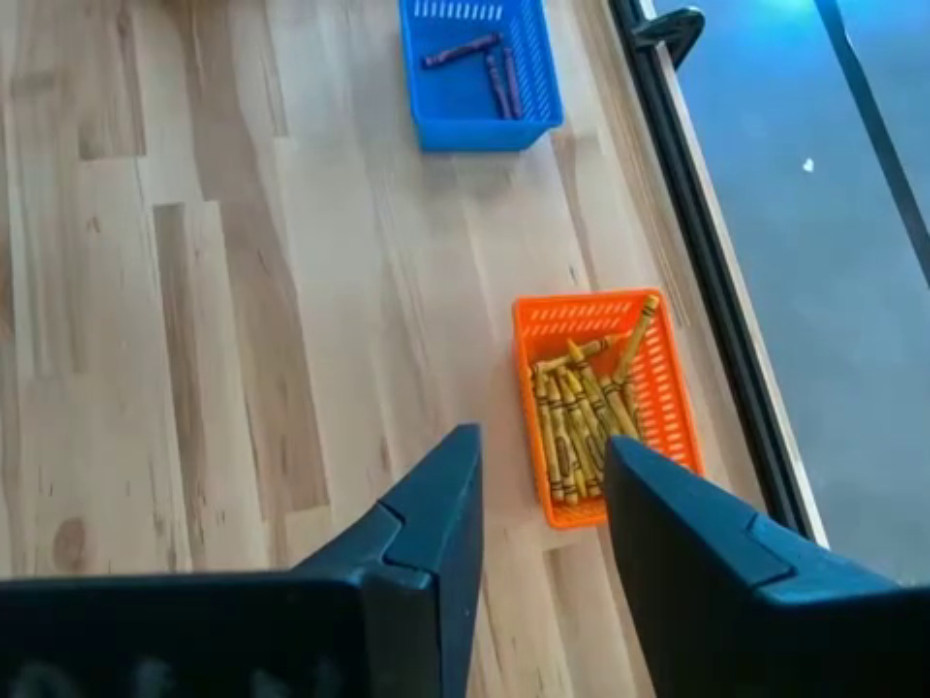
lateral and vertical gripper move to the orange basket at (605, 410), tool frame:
68 mm right, then 146 mm down.
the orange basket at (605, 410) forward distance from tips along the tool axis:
320 mm.
